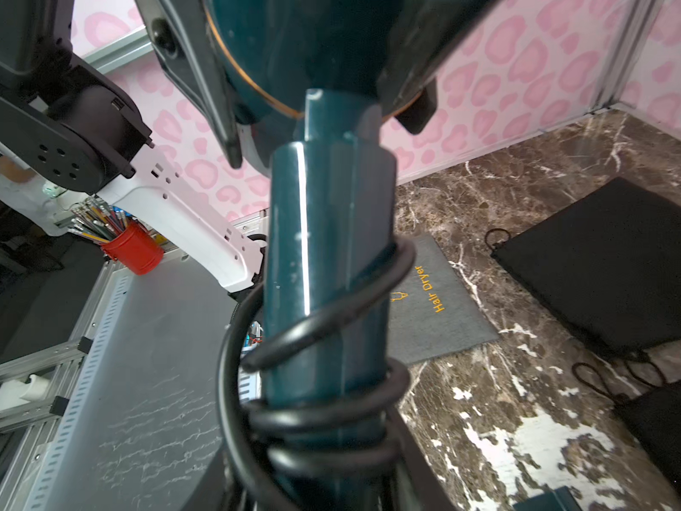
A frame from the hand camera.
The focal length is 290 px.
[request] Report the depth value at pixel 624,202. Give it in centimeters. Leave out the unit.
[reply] 48.6
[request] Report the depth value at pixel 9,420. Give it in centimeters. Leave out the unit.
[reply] 50.5
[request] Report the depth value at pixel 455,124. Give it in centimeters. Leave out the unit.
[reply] 67.8
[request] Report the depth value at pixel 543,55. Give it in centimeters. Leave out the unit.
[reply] 61.3
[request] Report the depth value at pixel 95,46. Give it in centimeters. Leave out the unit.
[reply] 43.8
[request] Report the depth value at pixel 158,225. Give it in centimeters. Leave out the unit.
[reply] 30.0
